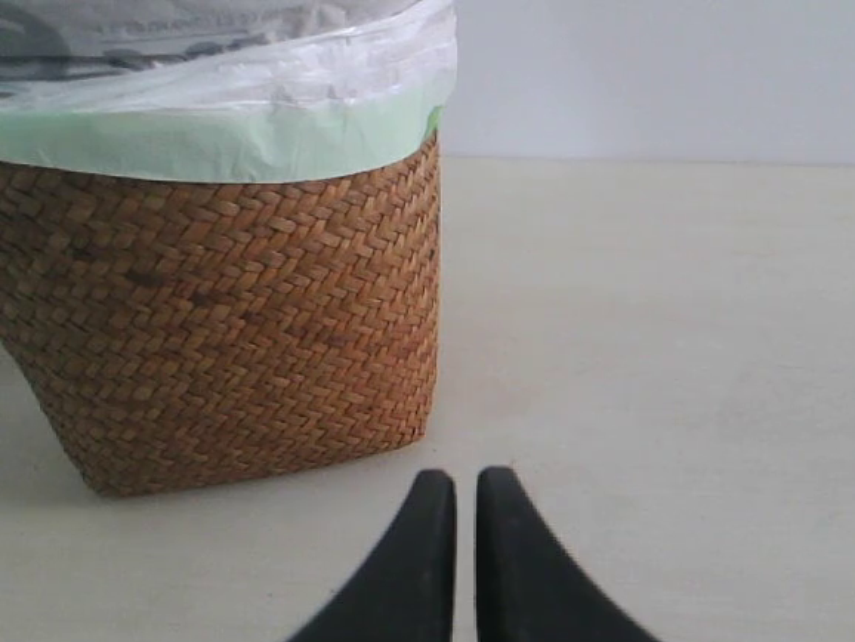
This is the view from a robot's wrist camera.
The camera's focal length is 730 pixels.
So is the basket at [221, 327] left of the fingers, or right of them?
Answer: left
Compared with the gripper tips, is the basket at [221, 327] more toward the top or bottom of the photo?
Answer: top
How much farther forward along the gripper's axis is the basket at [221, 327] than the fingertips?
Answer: approx. 0.159m
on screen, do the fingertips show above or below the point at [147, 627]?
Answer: above
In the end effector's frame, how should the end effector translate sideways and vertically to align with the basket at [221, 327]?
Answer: left 0.093m, then down 0.026m
